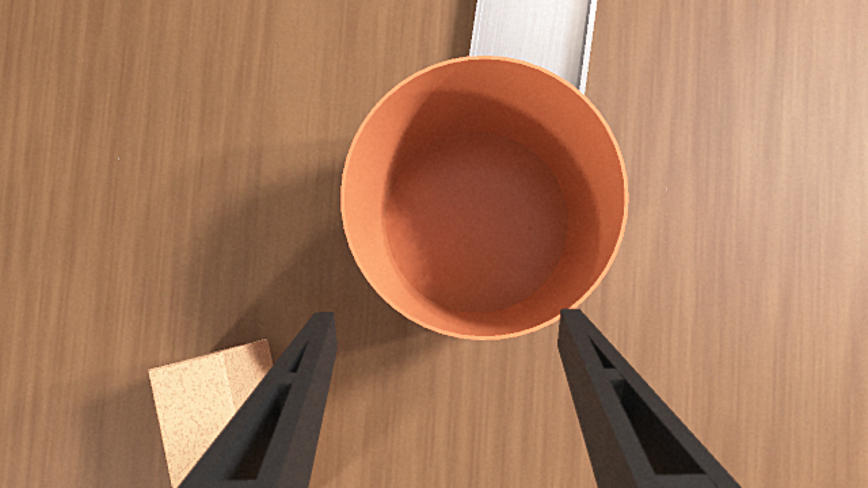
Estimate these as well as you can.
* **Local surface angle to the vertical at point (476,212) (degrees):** 90
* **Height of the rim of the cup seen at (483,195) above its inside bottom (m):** 0.071
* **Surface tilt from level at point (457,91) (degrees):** 88
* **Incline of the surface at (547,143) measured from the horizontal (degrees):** 86
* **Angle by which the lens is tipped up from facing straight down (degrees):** 5
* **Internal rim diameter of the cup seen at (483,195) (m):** 0.081
